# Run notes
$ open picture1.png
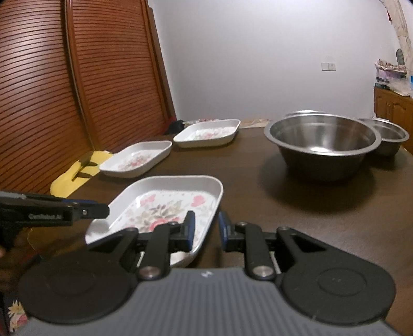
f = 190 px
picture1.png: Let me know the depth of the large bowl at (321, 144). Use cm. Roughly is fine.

29

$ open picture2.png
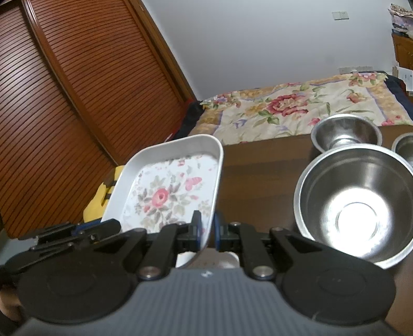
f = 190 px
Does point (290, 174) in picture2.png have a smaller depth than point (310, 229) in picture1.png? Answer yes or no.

no

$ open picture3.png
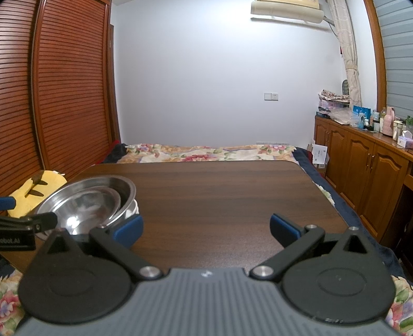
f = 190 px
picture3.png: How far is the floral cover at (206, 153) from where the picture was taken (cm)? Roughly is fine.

149

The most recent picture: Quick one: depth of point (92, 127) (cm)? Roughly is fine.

117

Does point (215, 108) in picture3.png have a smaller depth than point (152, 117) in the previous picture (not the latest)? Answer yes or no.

no

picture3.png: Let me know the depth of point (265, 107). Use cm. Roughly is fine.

208

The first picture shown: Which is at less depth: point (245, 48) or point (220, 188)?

point (220, 188)

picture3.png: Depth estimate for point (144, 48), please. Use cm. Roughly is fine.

195

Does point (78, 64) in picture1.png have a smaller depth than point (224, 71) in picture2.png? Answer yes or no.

yes

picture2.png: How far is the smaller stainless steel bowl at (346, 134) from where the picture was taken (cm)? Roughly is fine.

28

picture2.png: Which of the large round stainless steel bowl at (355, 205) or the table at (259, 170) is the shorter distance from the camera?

large round stainless steel bowl

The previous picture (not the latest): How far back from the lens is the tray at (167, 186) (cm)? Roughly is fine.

20

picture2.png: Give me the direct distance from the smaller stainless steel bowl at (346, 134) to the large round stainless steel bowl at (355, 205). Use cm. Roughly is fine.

15

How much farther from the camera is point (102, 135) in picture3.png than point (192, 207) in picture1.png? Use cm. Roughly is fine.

108

